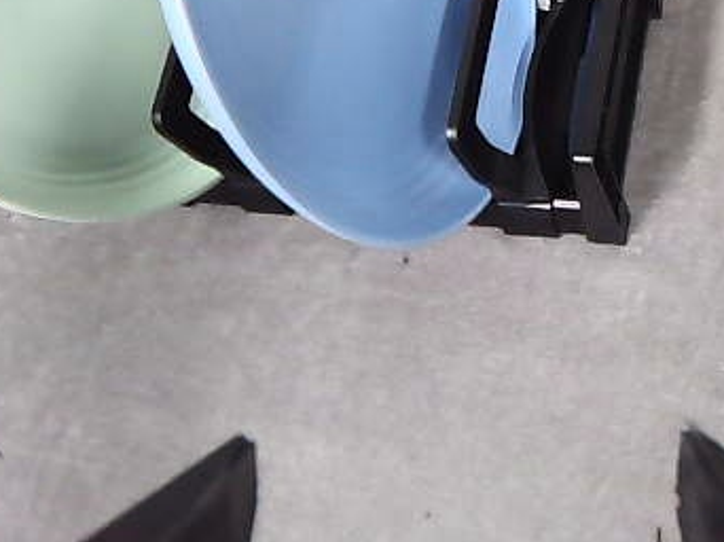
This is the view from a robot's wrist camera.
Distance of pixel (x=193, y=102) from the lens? Around 40.5 cm.
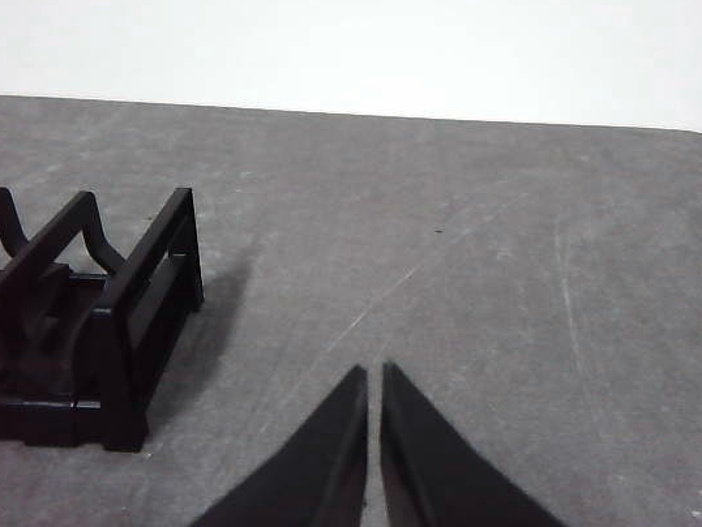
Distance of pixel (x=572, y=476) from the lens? Around 26.9 cm.
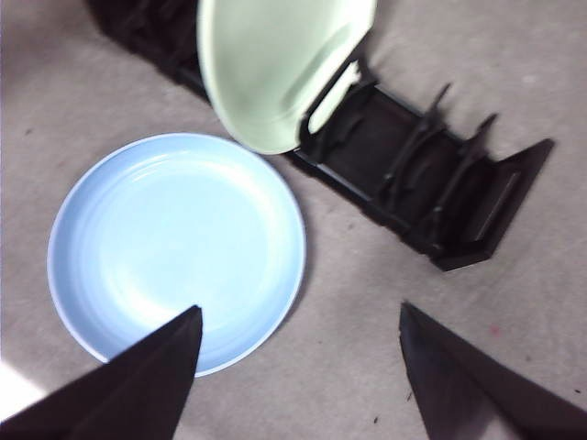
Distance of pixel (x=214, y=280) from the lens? Around 35.3 cm.
